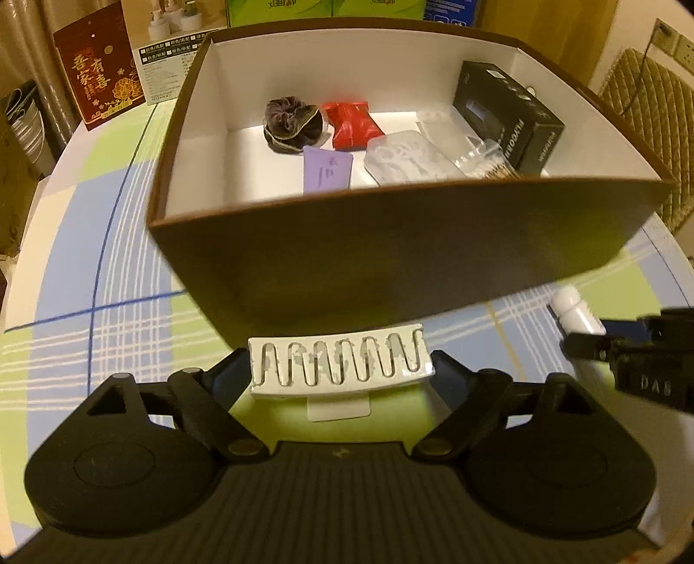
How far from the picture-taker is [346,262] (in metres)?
0.126

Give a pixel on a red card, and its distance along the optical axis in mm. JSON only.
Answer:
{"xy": [101, 87], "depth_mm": 286}

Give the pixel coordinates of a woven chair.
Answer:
[641,108]

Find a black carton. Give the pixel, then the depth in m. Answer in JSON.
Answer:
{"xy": [507, 115], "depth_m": 0.242}

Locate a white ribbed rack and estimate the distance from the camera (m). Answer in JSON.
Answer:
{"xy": [338, 362], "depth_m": 0.134}

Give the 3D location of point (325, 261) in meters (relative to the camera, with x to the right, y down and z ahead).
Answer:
(-0.006, -0.005, 0.122)

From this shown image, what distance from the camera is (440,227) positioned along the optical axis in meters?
0.119

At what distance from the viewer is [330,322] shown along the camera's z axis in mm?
173

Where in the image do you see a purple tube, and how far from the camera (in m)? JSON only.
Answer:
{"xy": [328, 173], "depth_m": 0.238}

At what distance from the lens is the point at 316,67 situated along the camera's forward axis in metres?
0.267

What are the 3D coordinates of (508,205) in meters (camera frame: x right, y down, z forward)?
(0.068, -0.028, 0.116)

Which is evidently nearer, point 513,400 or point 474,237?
point 513,400

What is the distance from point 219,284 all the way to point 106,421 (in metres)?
0.070

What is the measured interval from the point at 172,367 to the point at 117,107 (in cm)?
39.1

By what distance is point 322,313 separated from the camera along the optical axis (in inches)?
6.31

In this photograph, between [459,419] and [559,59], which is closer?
[459,419]

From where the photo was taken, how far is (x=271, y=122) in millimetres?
264

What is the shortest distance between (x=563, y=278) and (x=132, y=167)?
428 mm

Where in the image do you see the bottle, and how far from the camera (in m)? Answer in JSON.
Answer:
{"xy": [574, 313], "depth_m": 0.182}

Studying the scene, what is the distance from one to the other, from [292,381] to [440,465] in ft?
0.278

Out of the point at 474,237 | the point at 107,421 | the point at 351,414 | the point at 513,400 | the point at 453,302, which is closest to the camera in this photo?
the point at 107,421

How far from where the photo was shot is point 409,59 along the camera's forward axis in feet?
0.897

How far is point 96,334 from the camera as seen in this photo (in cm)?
18.4
